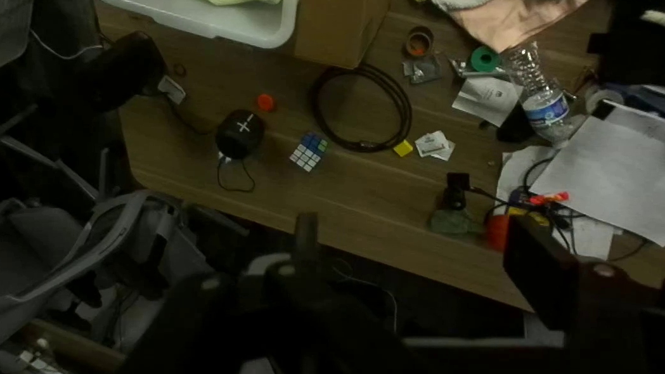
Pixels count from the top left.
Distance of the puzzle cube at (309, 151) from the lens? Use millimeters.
1031 mm

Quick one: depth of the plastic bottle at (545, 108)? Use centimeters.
78.2 cm

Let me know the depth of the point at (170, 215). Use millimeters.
1830 mm

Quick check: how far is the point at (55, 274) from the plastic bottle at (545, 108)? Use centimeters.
163.9 cm

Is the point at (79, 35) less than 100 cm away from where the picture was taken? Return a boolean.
False

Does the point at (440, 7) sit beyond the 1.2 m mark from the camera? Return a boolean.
False

